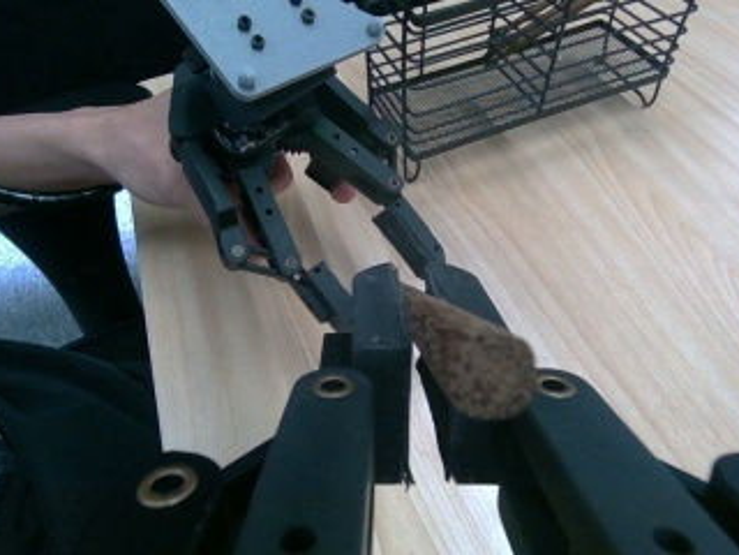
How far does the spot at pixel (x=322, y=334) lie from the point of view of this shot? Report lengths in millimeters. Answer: 288 mm.
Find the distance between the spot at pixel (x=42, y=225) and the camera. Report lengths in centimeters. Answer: 42.6 cm.
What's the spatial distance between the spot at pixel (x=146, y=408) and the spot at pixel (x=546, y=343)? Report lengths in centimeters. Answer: 24.7 cm.
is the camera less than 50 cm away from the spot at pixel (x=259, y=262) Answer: Yes.
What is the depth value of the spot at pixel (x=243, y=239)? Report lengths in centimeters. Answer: 21.2 cm.
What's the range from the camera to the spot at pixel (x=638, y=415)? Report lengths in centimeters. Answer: 24.7 cm.
